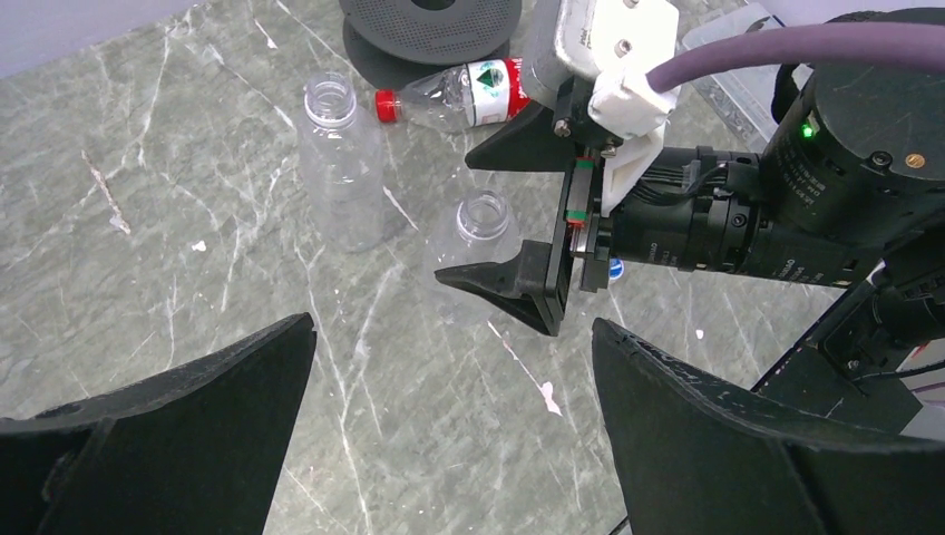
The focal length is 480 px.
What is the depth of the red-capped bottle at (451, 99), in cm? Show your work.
Real size: about 6.3 cm
Opposite edges: (445, 71), (459, 131)
Size in the image = sqrt((459 - 445)^2 + (131 - 71)^2) = 62 px
Distance = focal length * real size / size in the image = 480 * 6.3 / 62 = 48.8 cm
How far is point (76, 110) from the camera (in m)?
0.481
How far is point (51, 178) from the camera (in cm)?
45.4
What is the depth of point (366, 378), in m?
0.434
